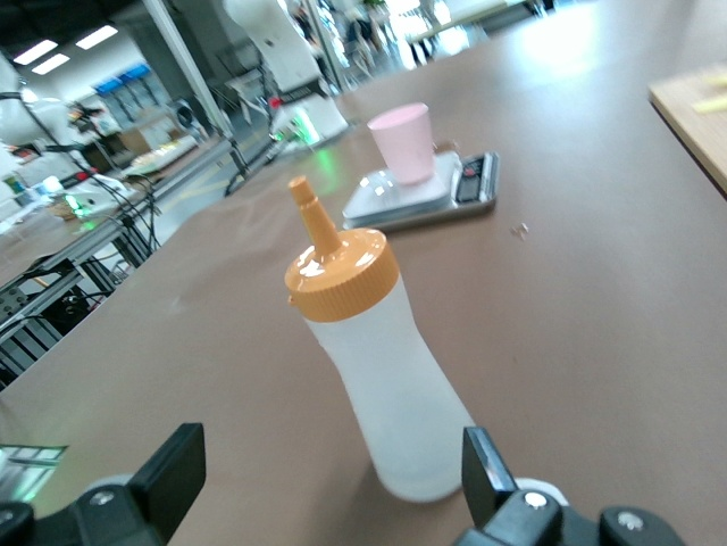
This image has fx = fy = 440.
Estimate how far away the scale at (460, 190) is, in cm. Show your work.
Physical size: about 19.9 cm
Edges: (346, 206), (496, 176)
Size in the image = sqrt((496 - 346)^2 + (206 - 176)^2) = 153 px
Distance from the camera = focal length * physical size / size in the image = 440 * 19.9 / 153 = 57.2 cm
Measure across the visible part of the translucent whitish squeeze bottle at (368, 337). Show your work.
Physical size: about 4.5 cm
Edges: (330, 357), (411, 317)
Size in the image = sqrt((411 - 330)^2 + (357 - 317)^2) = 90 px
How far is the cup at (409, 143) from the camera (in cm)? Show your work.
Physical size: about 10.0 cm
Edges: (394, 110), (426, 179)
Size in the image = sqrt((426 - 394)^2 + (179 - 110)^2) = 76 px
Distance from the camera = focal length * physical size / size in the image = 440 * 10.0 / 76 = 57.9 cm
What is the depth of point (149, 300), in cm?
68.9
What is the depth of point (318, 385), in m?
0.381
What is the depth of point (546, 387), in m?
0.294
